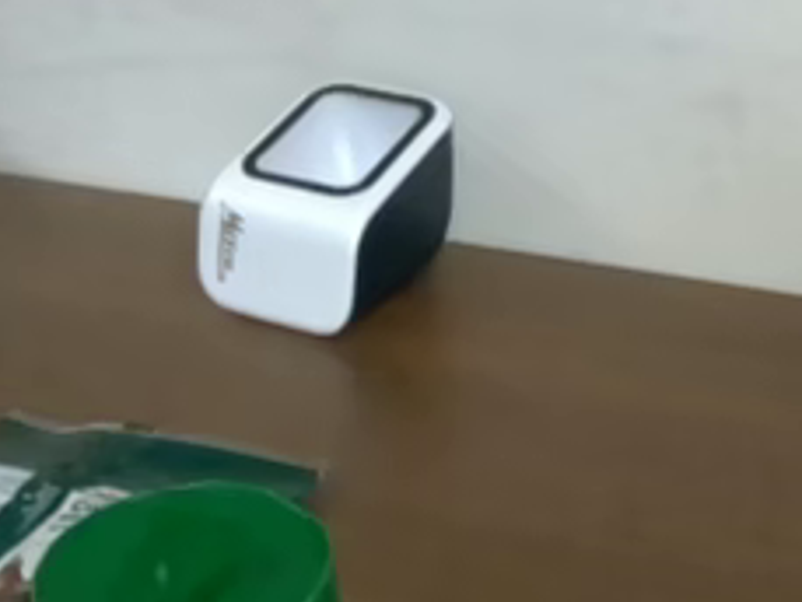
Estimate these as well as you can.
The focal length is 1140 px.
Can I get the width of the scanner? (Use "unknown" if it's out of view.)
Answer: About 4.9 inches.
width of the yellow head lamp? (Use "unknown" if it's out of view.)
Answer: unknown
